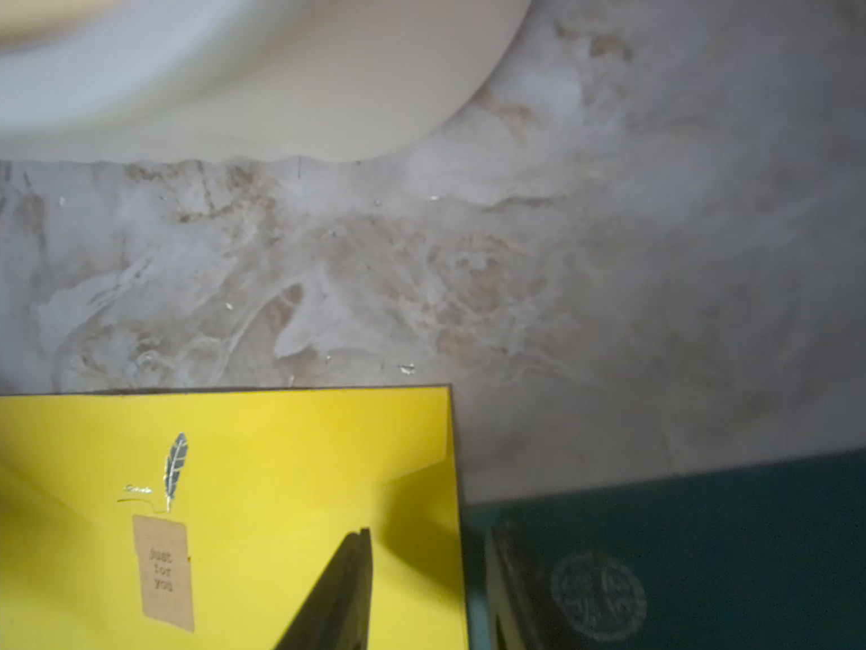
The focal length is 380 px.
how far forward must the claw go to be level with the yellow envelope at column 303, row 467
~1.9 centimeters
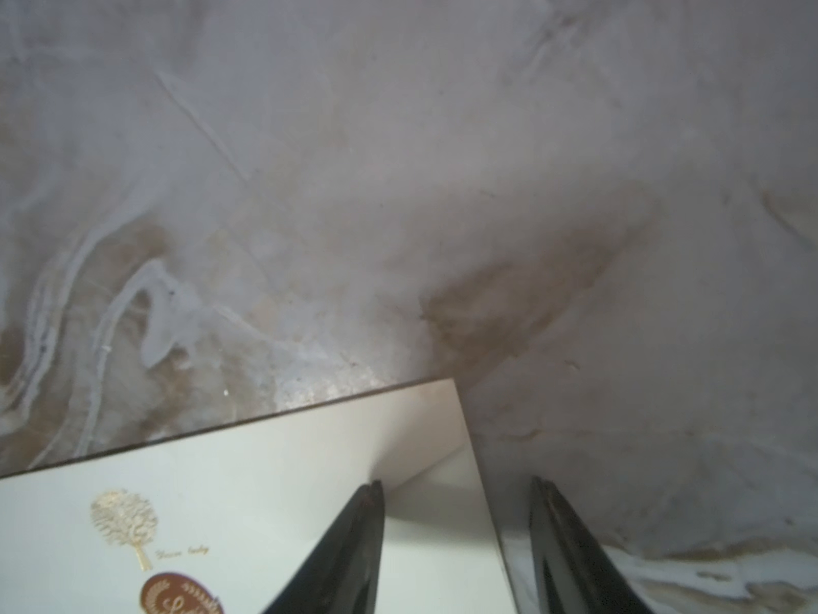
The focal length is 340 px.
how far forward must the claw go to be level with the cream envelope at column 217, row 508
~0.6 centimeters
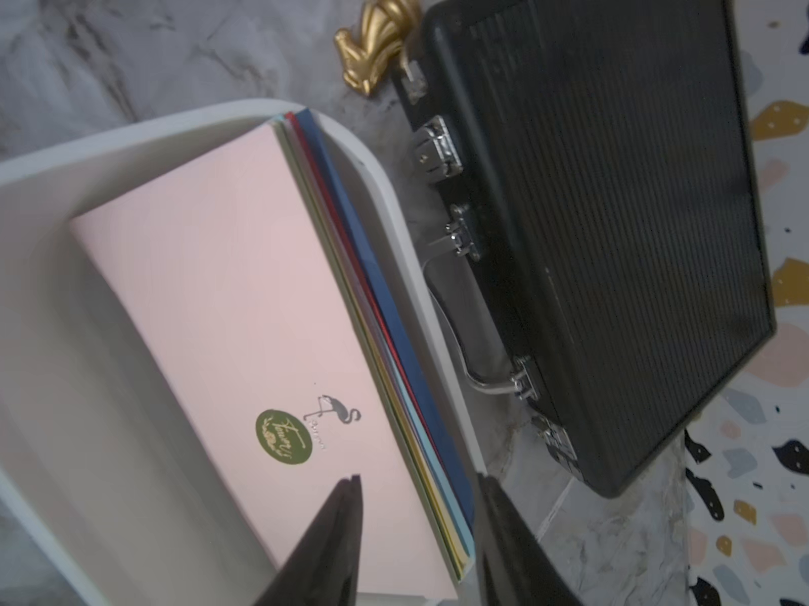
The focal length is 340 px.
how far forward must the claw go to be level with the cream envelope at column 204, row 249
~6.2 centimeters
